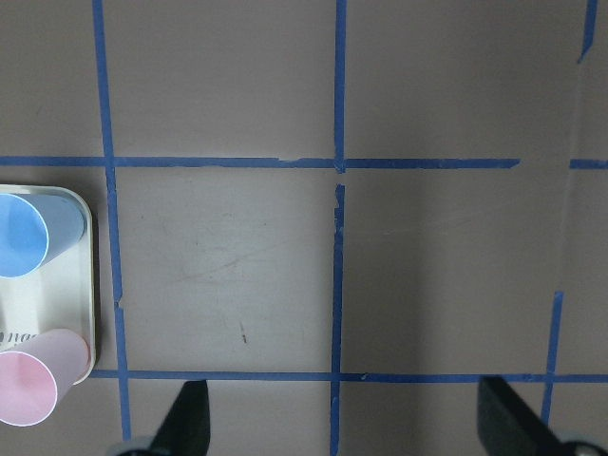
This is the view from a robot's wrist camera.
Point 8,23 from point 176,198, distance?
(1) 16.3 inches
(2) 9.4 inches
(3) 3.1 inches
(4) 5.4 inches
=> (2) 9.4 inches
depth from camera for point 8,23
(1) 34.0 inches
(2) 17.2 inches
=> (2) 17.2 inches
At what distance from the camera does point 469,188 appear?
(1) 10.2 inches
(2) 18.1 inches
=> (2) 18.1 inches
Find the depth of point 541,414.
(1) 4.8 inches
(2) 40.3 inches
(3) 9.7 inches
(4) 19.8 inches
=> (4) 19.8 inches
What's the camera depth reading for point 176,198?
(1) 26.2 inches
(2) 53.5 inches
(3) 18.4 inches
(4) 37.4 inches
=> (3) 18.4 inches
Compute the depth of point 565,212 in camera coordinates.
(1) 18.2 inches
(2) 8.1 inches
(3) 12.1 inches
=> (1) 18.2 inches
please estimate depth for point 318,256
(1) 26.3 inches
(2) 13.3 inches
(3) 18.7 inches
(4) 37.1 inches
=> (3) 18.7 inches
